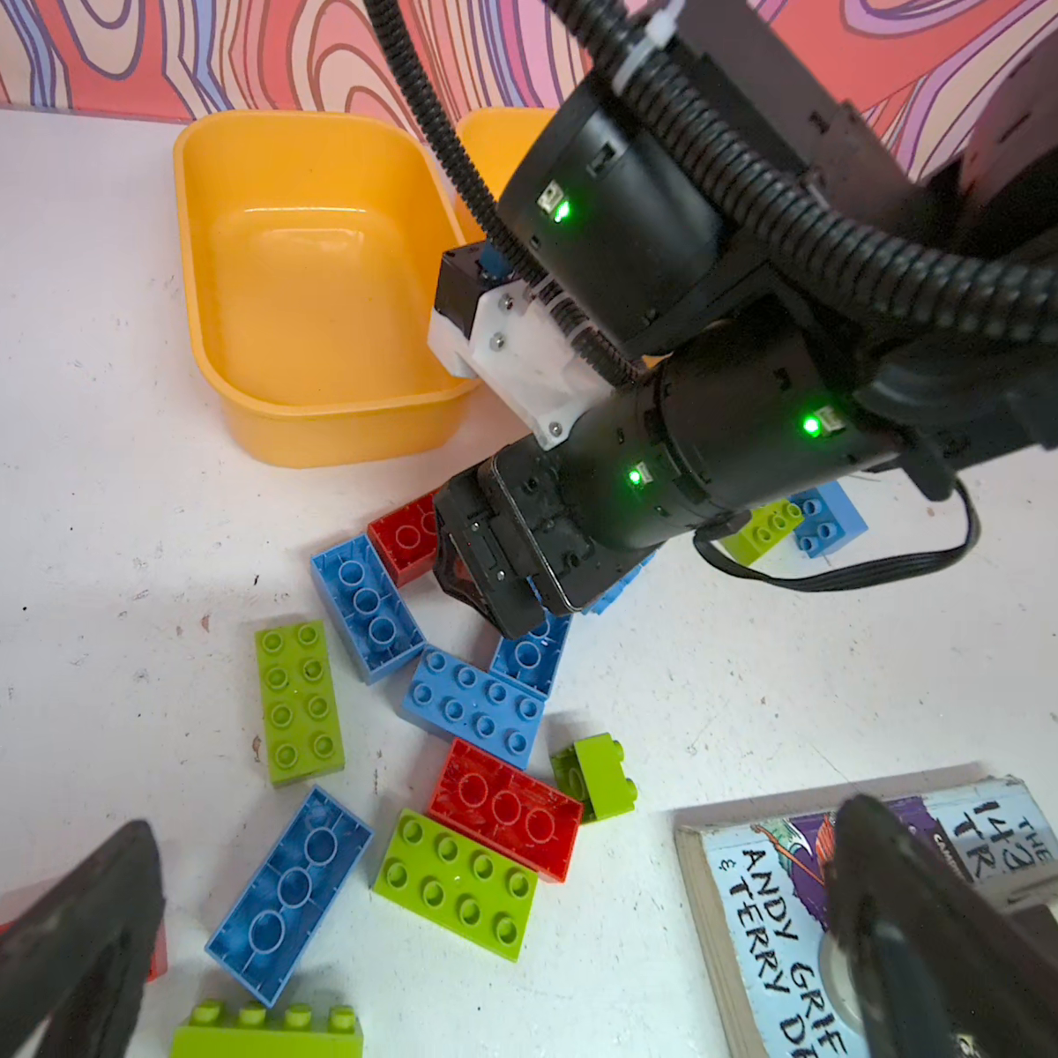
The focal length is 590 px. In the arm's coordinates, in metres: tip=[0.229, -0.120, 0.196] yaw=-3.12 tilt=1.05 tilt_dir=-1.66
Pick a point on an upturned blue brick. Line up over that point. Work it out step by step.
Upturned blue brick: at (289, 884)
Going straight down, the gripper lands at: (356, 903)
Error right in the picture ≈ -0.028 m
Error up in the picture ≈ 0.006 m
Picture right, in the arm's axes = (cos(yaw), sin(yaw)) = (cos(-3.12), sin(-3.12)) = (-1.000, -0.022)
Picture up, in the arm's axes = (-sin(yaw), cos(yaw)) = (0.022, -1.000)
Move = error right × picture right + error up × picture up = -0.028 × (-1.000, -0.022) + 0.006 × (0.022, -1.000) = (0.028, -0.005) m
Target = tip + move = (0.229, -0.120) + (0.028, -0.005) = (0.257, -0.125) m
Distance to move = √(0.028² + (-0.005)²) = 0.028 m
Lined up to begin with (within 0.02 m)? 0.028 ≥ 0.02, so no
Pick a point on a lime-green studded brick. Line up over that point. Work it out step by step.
Lime-green studded brick: at (457, 884)
Going straight down, the gripper lands at: (356, 903)
Error right in the picture ≈ 0.039 m
Error up in the picture ≈ 0.005 m
Picture right, in the arm's axes = (cos(yaw), sin(yaw)) = (cos(-3.12), sin(-3.12)) = (-1.000, -0.022)
Picture up, in the arm's axes = (-sin(yaw), cos(yaw)) = (0.022, -1.000)
Move = error right × picture right + error up × picture up = 0.039 × (-1.000, -0.022) + 0.005 × (0.022, -1.000) = (-0.039, -0.006) m
Target = tip + move = (0.229, -0.120) + (-0.039, -0.006) = (0.190, -0.126) m
Distance to move = √((-0.039)² + (-0.006)²) = 0.039 m
Lined up to begin with (within 0.02 m)? 0.039 ≥ 0.02, so no
